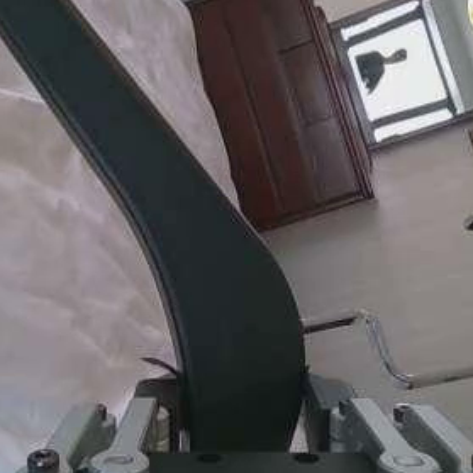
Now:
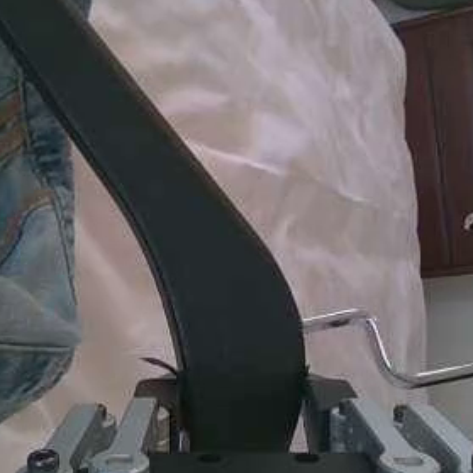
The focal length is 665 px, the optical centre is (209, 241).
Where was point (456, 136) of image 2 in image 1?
[268, 95]
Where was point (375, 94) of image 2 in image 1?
[161, 47]
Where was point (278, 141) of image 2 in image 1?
hidden
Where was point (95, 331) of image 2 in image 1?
out of view
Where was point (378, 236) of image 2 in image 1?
hidden
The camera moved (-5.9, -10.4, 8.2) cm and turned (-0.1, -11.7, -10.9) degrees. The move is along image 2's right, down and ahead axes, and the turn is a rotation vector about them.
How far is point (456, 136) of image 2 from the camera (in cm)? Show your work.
Match in image 1: (268, 95)
Lens distortion: small
Corrected for the turn = (268, 95) rotated by (0.1, 11.7, 10.9) degrees = (437, 115)
Shift in y = 115 - 136 = -21 px
Pixels from centre = 115 - 241 = -126 px
Depth = (focal length × move down - pixels from centre × move ahead) / shift = (665 × (-10.4) - (-126) × 8.2) / (-21) = (-6916 - (-1033.2)) / (-21) = -5882.8 / (-21) = 280.1 cm
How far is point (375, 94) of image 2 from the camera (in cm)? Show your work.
Match in image 1: (161, 47)
Lens distortion: small
Corrected for the turn = (161, 47) rotated by (0.1, 11.7, 10.9) degrees = (335, 51)
Shift in y = 51 - 94 = -43 px
Pixels from centre = 51 - 241 = -190 px
Depth = (focal length × move down - pixels from centre × move ahead) / shift = (665 × (-10.4) - (-190) × 8.2) / (-43) = (-6916 - (-1558)) / (-43) = -5358 / (-43) = 124.6 cm
